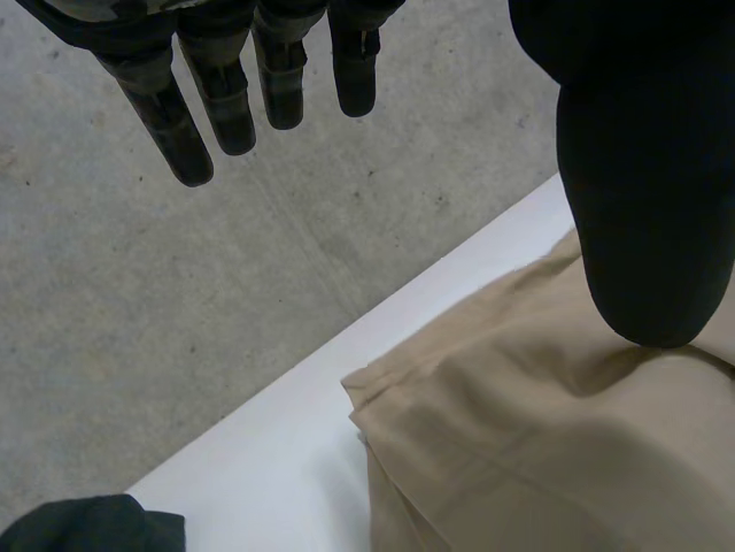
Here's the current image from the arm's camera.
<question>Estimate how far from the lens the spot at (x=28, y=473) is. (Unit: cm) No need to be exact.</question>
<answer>54 cm.</answer>
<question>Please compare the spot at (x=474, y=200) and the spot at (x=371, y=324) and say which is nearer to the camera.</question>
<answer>The spot at (x=371, y=324).</answer>
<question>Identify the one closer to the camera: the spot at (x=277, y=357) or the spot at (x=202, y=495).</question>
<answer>The spot at (x=202, y=495).</answer>
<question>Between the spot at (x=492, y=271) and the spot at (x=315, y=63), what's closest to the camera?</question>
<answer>The spot at (x=492, y=271).</answer>
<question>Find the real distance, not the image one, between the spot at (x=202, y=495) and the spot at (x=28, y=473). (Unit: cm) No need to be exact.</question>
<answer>29 cm.</answer>
